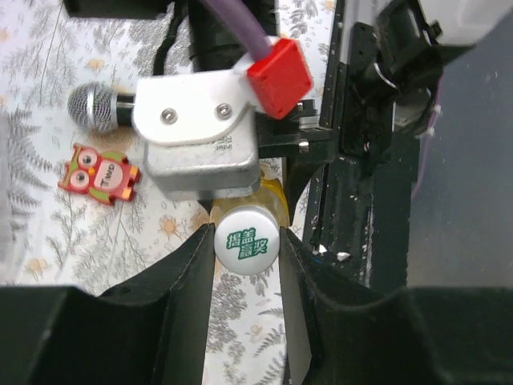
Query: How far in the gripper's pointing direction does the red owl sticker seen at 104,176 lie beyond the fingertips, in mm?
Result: around 135 mm
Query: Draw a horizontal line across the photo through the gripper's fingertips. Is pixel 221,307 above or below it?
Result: below
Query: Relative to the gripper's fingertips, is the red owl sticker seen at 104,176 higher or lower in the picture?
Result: higher
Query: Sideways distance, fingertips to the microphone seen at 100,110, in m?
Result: left: 0.145 m
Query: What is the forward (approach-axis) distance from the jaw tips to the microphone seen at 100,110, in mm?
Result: around 175 mm
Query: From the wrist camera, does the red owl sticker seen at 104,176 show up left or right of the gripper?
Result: left
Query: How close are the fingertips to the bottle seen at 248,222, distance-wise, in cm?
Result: around 1.1 cm
